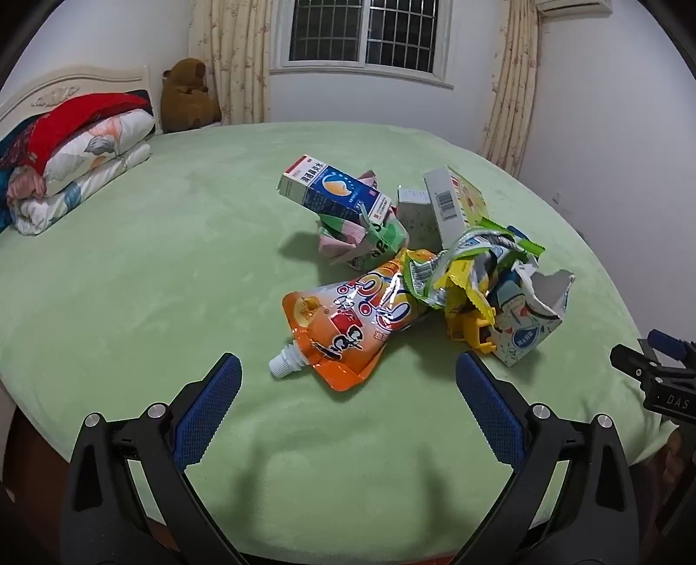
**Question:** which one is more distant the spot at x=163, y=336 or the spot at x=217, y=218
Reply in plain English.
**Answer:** The spot at x=217, y=218 is deeper.

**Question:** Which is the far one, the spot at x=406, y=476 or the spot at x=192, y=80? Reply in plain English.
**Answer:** The spot at x=192, y=80 is farther.

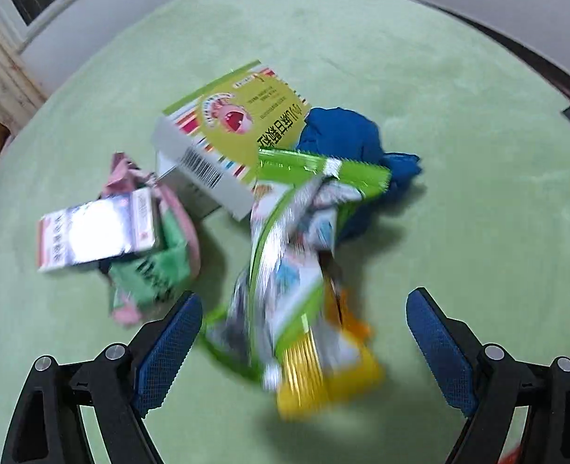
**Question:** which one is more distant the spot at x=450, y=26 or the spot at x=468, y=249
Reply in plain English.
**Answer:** The spot at x=450, y=26 is deeper.

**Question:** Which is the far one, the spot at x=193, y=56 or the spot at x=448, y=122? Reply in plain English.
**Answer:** The spot at x=193, y=56 is farther.

